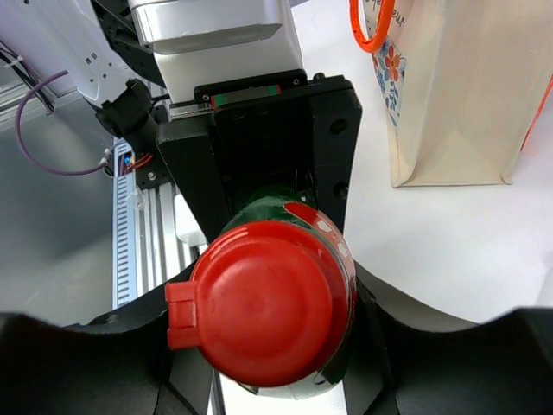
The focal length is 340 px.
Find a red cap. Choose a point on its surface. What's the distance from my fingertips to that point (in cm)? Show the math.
Where the fingertips would meet: at (275, 255), depth ≈ 14.9 cm
Red cap: at (254, 306), depth ≈ 7.5 cm
Forward = object depth - fingertip depth = 7.5 - 14.9 = -7.4 cm
Right of the fingertips ≈ -0.4 cm
Down from the fingertips ≈ 0.2 cm
Distance = √(forward² + right² + down²) = √((-7.4)² + (-0.4)² + 0.2²) = 7.4 cm
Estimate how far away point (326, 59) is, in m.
0.65
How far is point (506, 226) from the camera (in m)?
0.41
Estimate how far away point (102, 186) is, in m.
0.62
